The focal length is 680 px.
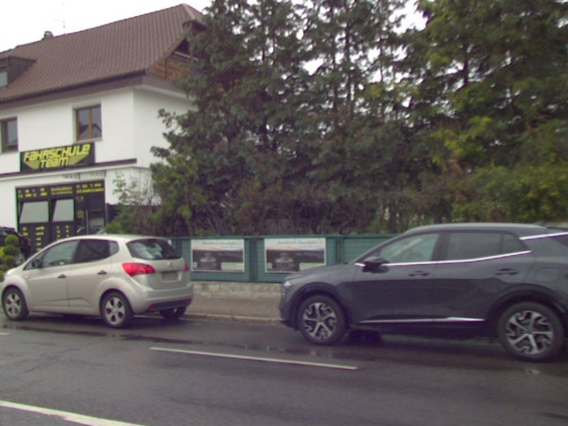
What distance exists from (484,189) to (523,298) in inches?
162

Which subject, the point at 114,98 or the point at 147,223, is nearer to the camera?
the point at 147,223

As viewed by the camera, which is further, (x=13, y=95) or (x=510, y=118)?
(x=13, y=95)

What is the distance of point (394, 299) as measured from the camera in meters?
9.18

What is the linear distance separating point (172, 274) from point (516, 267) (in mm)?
5748

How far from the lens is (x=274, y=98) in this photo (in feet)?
55.9

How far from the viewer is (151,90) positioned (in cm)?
2457

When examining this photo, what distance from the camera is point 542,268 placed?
8.47 metres

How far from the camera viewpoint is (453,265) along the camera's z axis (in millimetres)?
8907

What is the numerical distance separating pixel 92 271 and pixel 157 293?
49.1 inches

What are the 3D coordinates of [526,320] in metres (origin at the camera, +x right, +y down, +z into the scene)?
(2.86, 1.25, 8.56)

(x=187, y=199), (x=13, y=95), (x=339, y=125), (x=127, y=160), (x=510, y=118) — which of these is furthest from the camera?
(x=13, y=95)

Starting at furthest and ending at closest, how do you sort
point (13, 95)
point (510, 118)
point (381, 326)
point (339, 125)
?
1. point (13, 95)
2. point (339, 125)
3. point (510, 118)
4. point (381, 326)

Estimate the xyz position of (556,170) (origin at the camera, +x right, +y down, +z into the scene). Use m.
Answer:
(4.50, -0.68, 12.14)

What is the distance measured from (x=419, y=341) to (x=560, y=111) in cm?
806

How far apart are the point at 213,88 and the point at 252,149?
240cm

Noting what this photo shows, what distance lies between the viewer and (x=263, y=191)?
1498cm

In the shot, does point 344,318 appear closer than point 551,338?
No

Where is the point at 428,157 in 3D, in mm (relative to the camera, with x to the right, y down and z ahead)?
(2935, -1119, 14695)

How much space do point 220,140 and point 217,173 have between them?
73cm

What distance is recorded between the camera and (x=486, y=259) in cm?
875

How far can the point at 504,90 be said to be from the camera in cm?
1412

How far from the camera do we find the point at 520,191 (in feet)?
40.5
